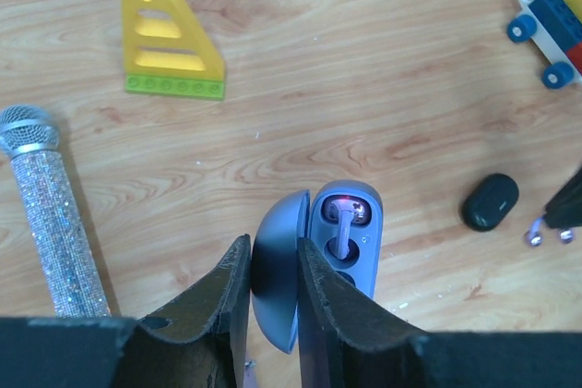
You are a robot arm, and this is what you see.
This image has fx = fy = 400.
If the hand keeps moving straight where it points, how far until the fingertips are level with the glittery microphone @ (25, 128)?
177 mm
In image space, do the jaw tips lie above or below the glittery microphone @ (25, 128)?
Below
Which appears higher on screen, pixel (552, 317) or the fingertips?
The fingertips
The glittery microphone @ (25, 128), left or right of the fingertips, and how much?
Left: 214 mm
